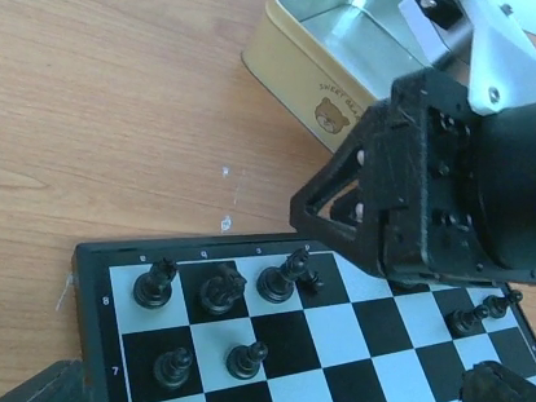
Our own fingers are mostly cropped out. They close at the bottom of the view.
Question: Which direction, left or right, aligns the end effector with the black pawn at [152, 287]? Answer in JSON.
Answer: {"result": "left"}

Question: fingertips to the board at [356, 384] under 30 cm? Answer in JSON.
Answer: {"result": true}

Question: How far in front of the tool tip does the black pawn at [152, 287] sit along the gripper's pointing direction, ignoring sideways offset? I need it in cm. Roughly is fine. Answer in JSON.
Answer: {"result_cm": 12}

